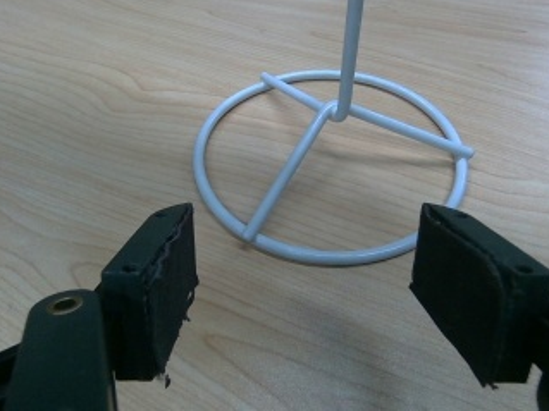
(1) Say how much deeper point column 112, row 67 sits than point column 31, row 124.
Solution: It's 35 millimeters farther away.
(2) I'm trying to figure out if point column 358, row 24 or point column 31, row 52 is closer to the camera. Which?
Solution: Point column 358, row 24 is closer.
(3) I want the one farther from the camera, point column 439, row 392 or point column 501, row 270.
Solution: My answer is point column 439, row 392.
